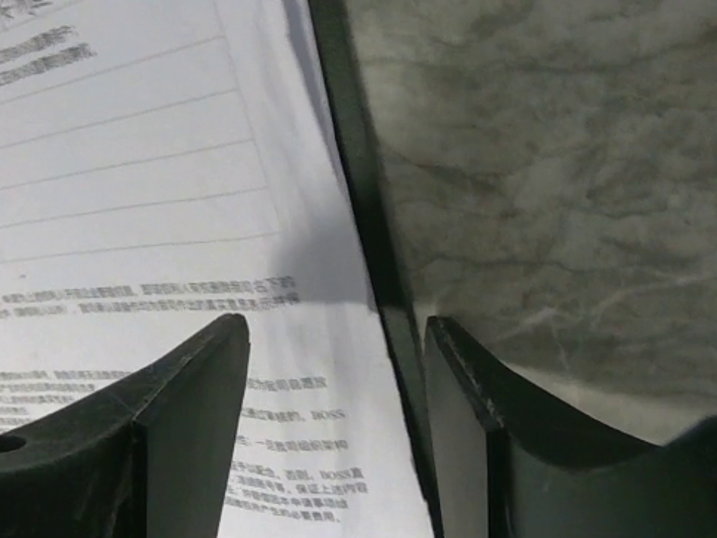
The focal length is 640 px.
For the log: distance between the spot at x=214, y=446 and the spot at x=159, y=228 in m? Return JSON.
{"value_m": 0.072}
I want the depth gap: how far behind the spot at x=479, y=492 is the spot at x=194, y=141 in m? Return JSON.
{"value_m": 0.067}
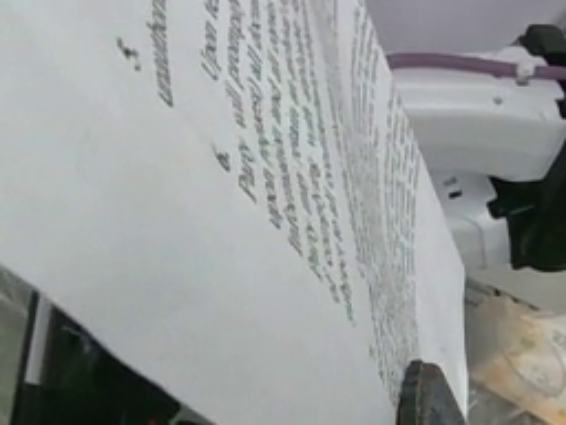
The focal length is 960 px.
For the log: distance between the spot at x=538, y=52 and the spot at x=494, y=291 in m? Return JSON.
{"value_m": 0.533}
